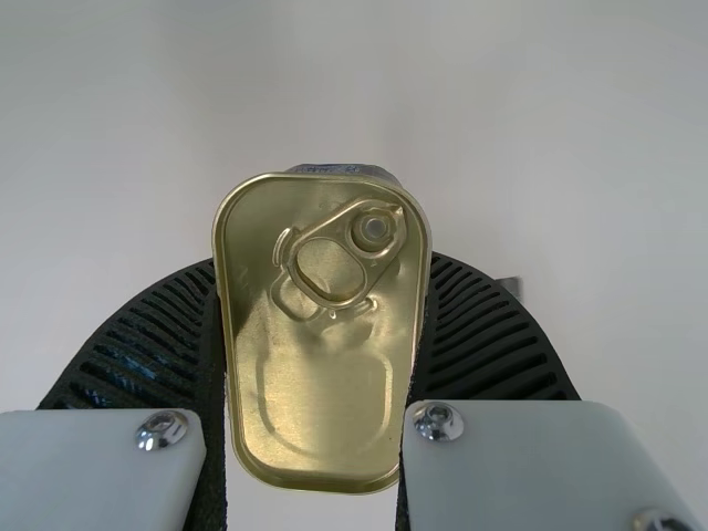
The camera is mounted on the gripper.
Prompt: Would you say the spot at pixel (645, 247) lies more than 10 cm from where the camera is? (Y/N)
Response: Y

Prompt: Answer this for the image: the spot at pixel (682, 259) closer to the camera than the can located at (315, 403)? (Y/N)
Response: N

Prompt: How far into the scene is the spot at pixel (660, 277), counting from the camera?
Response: Roughly 30.4 cm.

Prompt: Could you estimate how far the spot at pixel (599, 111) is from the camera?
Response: Roughly 29.2 cm from the viewpoint.

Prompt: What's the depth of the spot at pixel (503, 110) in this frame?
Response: 28.5 cm.

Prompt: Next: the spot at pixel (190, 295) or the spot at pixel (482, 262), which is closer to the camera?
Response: The spot at pixel (190, 295) is closer.

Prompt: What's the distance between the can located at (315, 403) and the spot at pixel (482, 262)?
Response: approx 20.7 cm

